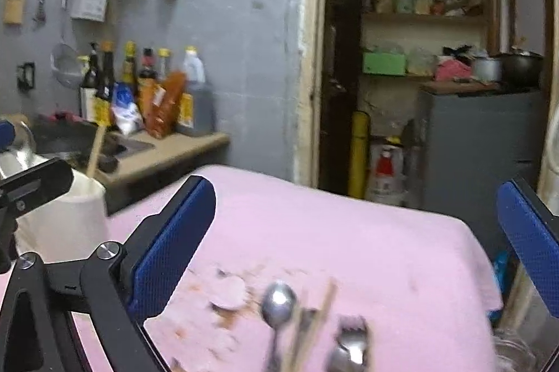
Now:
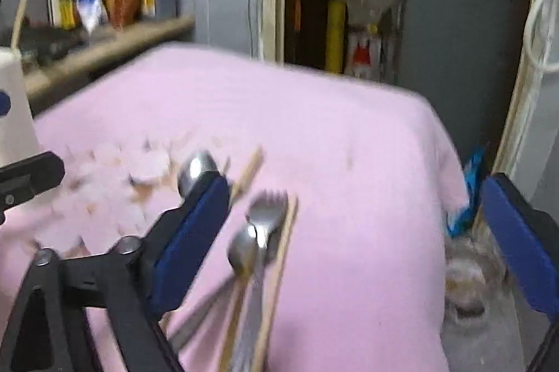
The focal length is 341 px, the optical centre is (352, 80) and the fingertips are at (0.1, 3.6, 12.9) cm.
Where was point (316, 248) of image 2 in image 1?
[398, 358]
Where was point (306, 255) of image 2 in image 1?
[391, 365]
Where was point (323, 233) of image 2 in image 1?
[402, 346]
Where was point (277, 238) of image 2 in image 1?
[367, 355]
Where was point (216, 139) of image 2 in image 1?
[288, 270]
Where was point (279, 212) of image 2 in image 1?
[365, 334]
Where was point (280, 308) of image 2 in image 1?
out of view
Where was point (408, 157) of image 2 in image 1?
[460, 279]
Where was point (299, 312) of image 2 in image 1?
out of view
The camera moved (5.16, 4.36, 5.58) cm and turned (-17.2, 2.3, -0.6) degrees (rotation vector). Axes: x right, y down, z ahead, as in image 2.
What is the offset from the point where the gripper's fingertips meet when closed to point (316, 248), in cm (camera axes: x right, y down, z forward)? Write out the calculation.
In image 1: (398, 358)
Lens distortion: too large to triangulate
Depth by eye: about 21.1 cm
Right of the camera: about -2.4 cm
Down from the camera: about 11.5 cm
From the fingertips = (right, down, depth) - fingertips = (-2.4, 11.5, 21.1) - (0.1, 3.6, 12.9) = (-2.5, 7.9, 8.2) cm
Between the fingers? no
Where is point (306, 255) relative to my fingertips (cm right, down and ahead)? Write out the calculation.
In image 1: (391, 365)
Lens distortion: too large to triangulate
Depth by eye: about 20.4 cm
Right of the camera: about -3.0 cm
Down from the camera: about 11.7 cm
From the fingertips = (right, down, depth) - fingertips = (-3.0, 11.7, 20.4) - (0.1, 3.6, 12.9) = (-3.1, 8.1, 7.5) cm
Between the fingers? no
